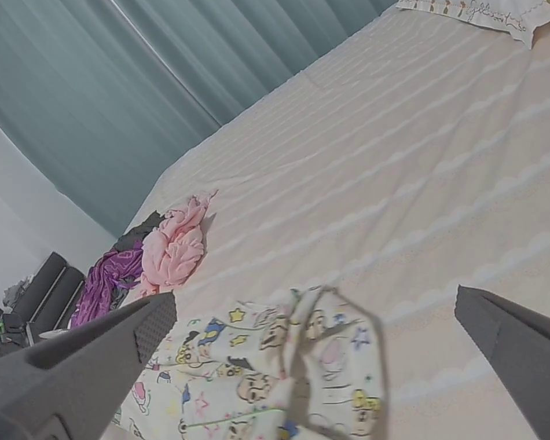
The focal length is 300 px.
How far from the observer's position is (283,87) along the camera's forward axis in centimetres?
124.6

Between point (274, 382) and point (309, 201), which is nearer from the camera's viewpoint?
point (274, 382)

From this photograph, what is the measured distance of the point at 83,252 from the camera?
2483 mm

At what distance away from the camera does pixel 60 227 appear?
2374 mm

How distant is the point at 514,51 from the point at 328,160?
39.8 cm

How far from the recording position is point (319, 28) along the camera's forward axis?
1390mm

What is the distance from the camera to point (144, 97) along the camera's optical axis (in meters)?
1.766

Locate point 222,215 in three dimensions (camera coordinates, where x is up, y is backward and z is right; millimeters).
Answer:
(10, -748, -129)

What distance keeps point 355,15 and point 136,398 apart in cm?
174.1

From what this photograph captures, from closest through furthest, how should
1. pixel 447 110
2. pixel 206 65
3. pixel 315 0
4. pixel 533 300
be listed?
pixel 533 300 < pixel 447 110 < pixel 315 0 < pixel 206 65

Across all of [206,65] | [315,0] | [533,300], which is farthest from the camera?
[206,65]

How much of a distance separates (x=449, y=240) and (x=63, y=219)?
2956mm

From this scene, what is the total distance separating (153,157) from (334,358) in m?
2.093

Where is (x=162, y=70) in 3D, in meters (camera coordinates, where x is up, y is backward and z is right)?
(0.874, -1.636, -0.711)

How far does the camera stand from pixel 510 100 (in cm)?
31.4

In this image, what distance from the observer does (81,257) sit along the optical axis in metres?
2.455

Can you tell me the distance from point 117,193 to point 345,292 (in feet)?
8.111

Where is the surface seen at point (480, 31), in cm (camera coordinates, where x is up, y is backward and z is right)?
(37.3, -44.9, 42.9)

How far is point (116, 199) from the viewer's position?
242.2cm

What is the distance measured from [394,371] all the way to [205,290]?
1.270ft

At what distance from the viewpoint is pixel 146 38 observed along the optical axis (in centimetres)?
150.3

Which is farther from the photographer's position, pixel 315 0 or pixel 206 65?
pixel 206 65
